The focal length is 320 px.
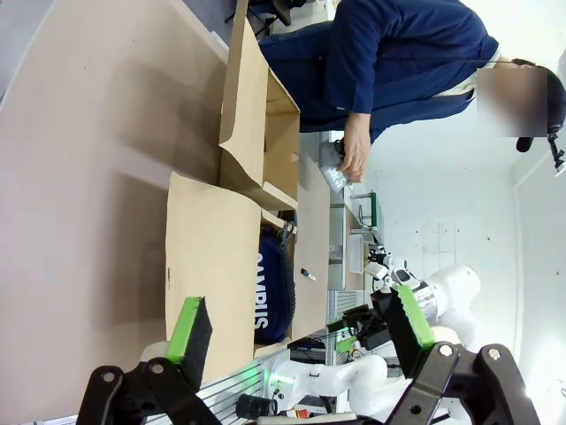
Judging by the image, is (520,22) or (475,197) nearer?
(520,22)

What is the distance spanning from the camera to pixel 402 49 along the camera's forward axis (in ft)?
2.280

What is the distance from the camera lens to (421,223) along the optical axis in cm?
365.8

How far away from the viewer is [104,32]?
30.7 cm

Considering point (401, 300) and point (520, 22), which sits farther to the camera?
point (520, 22)

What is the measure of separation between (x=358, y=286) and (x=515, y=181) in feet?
8.811

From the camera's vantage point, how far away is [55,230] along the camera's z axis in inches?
10.42

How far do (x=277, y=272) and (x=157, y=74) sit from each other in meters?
0.396

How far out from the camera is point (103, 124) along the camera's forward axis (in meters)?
0.323

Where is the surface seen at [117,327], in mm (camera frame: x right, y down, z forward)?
(-196, 130, 331)

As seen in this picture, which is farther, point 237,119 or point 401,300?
point 237,119

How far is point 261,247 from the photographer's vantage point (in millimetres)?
584

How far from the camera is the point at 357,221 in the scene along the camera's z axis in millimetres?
2539

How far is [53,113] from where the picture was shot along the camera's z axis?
0.258 meters

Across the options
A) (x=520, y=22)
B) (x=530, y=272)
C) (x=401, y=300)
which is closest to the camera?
(x=401, y=300)

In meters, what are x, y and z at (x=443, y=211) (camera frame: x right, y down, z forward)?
(1.960, -0.073, 3.587)

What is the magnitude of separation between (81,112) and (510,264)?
13.481ft

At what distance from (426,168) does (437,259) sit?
113.5cm

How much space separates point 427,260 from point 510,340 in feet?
4.799

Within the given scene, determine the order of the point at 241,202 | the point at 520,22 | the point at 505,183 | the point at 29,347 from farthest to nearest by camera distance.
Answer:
the point at 505,183 > the point at 520,22 > the point at 241,202 > the point at 29,347

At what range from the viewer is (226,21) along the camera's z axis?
197.8 cm

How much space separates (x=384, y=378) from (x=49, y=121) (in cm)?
104.5

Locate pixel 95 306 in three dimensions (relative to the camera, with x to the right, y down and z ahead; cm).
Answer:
(-20.8, 10.0, 30.6)
